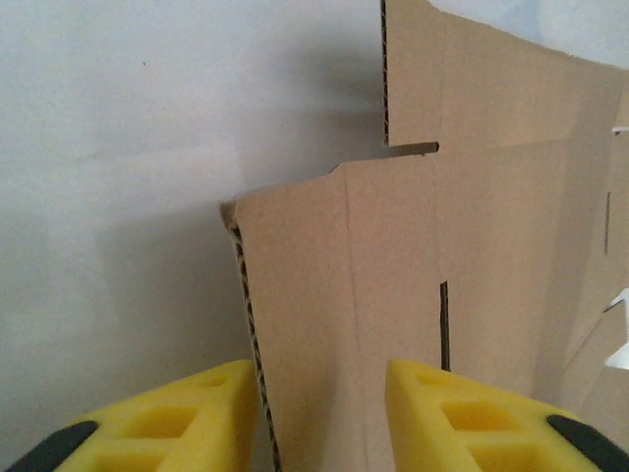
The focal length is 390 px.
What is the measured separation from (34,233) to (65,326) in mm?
21

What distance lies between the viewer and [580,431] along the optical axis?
0.06m

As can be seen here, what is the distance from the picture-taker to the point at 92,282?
8.8cm

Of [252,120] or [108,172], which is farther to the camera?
[252,120]

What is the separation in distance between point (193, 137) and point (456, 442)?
93 millimetres

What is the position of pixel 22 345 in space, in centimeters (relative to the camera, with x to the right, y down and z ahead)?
(-6.0, 2.3, 7.9)

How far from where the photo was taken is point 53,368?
82mm

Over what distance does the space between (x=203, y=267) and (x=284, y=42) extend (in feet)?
0.26

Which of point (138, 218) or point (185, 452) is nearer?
point (185, 452)

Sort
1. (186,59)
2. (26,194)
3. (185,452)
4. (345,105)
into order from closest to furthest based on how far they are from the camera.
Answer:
(185,452)
(26,194)
(186,59)
(345,105)

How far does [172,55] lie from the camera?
0.337 feet

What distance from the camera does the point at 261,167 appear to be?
0.12m

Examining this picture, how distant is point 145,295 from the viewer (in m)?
0.10

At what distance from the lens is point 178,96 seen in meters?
0.10

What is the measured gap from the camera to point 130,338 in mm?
93

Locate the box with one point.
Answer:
(344, 315)

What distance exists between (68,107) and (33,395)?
63 mm

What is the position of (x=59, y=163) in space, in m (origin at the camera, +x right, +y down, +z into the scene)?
(-0.056, -0.016, 0.085)
